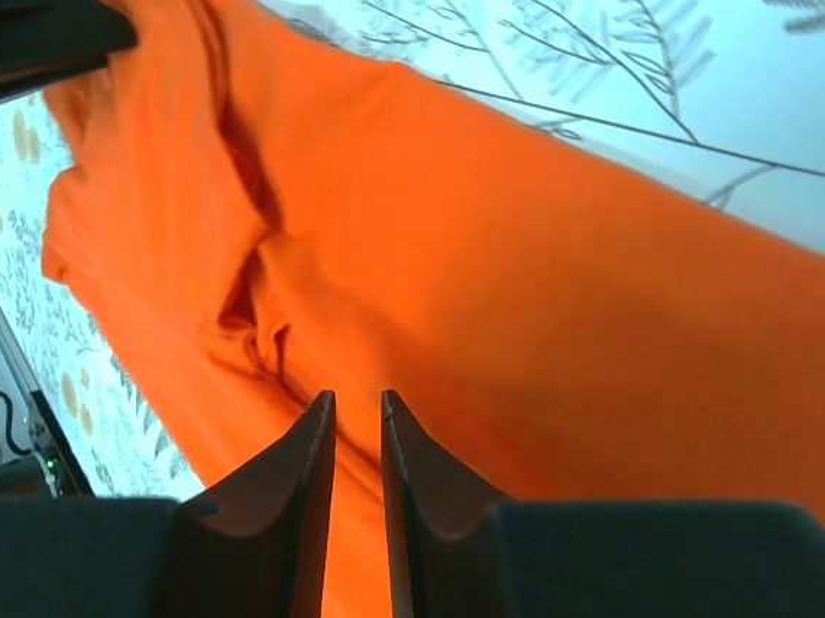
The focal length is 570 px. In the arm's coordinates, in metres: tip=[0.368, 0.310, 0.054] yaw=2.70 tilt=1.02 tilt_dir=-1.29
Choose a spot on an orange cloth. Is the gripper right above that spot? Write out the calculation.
Orange cloth: at (290, 217)
Where the gripper would land: (440, 378)
Error right in the image ≈ -0.066 m
Error up in the image ≈ 0.048 m
Image right, in the arm's axes = (cos(yaw), sin(yaw)) = (cos(2.70), sin(2.70)) = (-0.904, 0.427)
Image up, in the arm's axes = (-sin(yaw), cos(yaw)) = (-0.427, -0.904)
Move = error right * image right + error up * image up = -0.066 * (-0.904, 0.427) + 0.048 * (-0.427, -0.904) = (0.039, -0.072) m
New position = tip + move = (0.368, 0.310) + (0.039, -0.072) = (0.407, 0.238) m
Distance to move = sqrt(0.039^2 + (-0.072)^2) = 0.082 m
Lined up (within 0.02 m)? 0.082 >= 0.02, so no
